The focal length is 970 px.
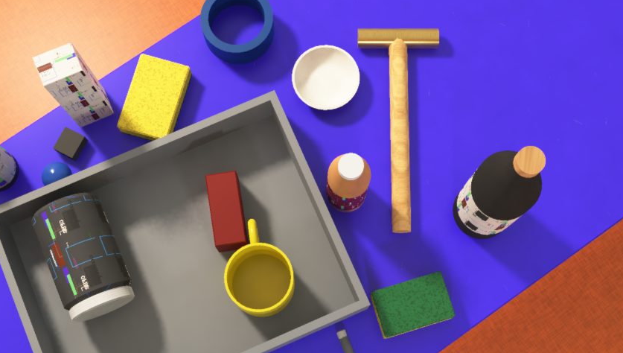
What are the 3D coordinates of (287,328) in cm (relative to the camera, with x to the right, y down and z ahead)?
(-3.1, 19.7, 125.9)

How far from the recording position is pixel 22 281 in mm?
1233

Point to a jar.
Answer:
(82, 256)

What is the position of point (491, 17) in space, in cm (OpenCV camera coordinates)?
(25.1, -22.1, 135.2)

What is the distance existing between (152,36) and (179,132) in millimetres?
917

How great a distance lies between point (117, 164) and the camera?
4.044 feet

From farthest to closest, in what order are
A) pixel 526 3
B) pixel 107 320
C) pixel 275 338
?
pixel 526 3
pixel 107 320
pixel 275 338

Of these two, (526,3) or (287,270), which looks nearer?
(287,270)

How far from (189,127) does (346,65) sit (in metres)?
0.237

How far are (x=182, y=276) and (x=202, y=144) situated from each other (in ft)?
0.589

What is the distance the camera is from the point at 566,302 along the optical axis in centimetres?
198.4

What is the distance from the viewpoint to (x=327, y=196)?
50.78 inches

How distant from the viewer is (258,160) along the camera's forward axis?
130.6cm

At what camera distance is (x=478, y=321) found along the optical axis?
1.264m

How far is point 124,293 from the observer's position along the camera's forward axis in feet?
3.942

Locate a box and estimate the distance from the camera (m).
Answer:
[73,85], 1.170 m

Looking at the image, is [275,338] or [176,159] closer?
[275,338]

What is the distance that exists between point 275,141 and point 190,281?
21.9cm

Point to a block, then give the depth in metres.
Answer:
(226, 211), 1.233 metres

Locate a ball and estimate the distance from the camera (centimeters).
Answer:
[55,173], 126.5 centimeters

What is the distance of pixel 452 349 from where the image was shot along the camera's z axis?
1965 millimetres
